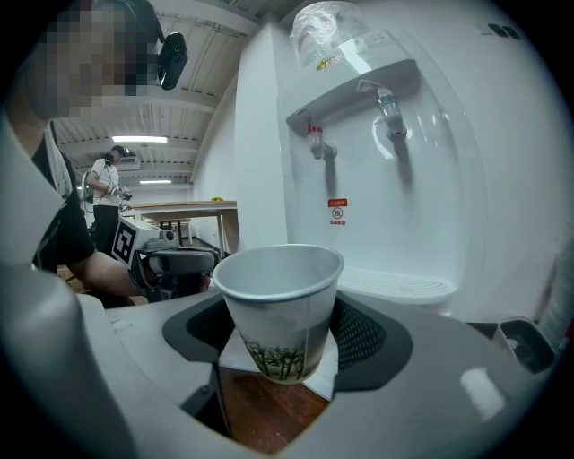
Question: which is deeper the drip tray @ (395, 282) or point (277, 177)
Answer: Probably point (277, 177).

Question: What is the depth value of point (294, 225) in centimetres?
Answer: Its depth is about 27.1 cm.

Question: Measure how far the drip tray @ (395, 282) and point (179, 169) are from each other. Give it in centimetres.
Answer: 577.5 cm or so.

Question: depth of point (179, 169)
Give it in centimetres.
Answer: Estimated at 386.6 cm.

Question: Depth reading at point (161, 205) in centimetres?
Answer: Maybe 86.5 cm.

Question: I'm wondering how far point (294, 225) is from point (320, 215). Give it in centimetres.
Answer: Roughly 5.5 cm in a straight line.

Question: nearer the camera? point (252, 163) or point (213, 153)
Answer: It's point (252, 163).

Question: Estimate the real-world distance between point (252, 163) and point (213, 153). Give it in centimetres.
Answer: That's roughly 193.1 cm.

